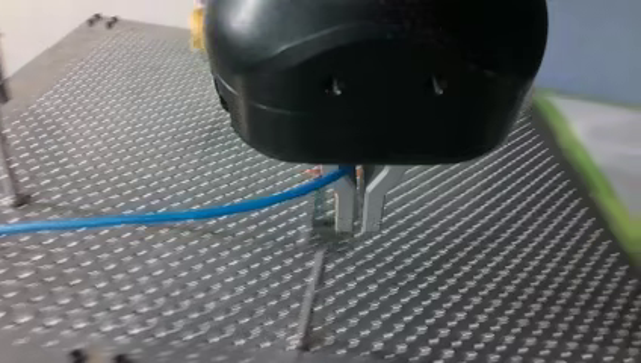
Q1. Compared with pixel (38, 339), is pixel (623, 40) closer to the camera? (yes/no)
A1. no

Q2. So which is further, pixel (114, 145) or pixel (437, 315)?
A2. Probably pixel (114, 145).

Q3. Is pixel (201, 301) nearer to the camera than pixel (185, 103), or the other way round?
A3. That would be pixel (201, 301).

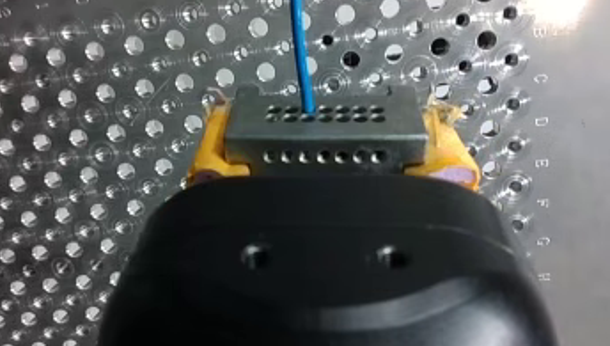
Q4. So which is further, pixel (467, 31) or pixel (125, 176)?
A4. Probably pixel (125, 176).

